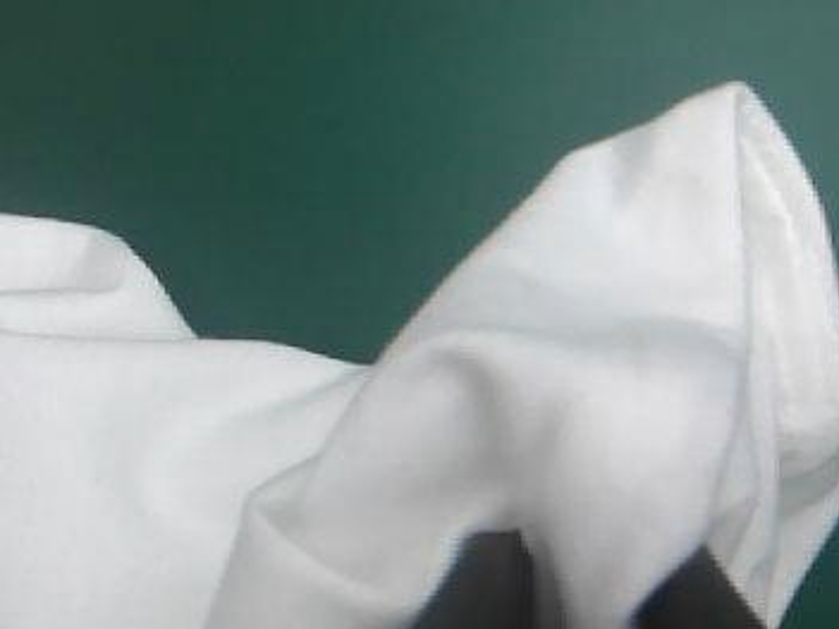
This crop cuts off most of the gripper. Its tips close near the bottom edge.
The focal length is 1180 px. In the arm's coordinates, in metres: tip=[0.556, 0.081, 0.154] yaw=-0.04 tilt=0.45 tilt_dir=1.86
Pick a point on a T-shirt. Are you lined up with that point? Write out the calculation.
T-shirt: pixel (598, 391)
Going straight down, the gripper lands at: (584, 618)
Error right in the image ≈ 0.003 m
Error up in the image ≈ 0.023 m
Image right, in the arm's axes = (cos(yaw), sin(yaw)) = (cos(-0.04), sin(-0.04)) = (0.999, -0.040)
Image up, in the arm's axes = (-sin(yaw), cos(yaw)) = (0.040, 0.999)
Move = error right · image right + error up · image up = 0.003 · (0.999, -0.040) + 0.023 · (0.040, 0.999) = (0.004, 0.023) m
Target = tip + move = (0.556, 0.081) + (0.004, 0.023) = (0.560, 0.104) m
Distance to move = √(0.004² + 0.023²) = 0.023 m
Lined up (within 0.02 m)? 0.023 ≥ 0.02, so no
